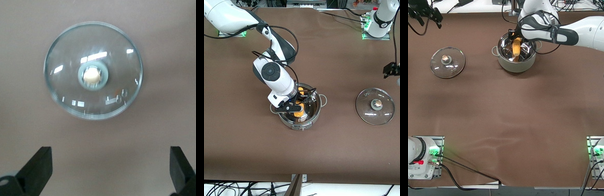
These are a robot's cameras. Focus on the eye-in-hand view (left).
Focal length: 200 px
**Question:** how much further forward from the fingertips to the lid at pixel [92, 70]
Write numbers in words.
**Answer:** thirty centimetres

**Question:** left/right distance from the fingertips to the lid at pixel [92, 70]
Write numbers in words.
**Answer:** six centimetres left

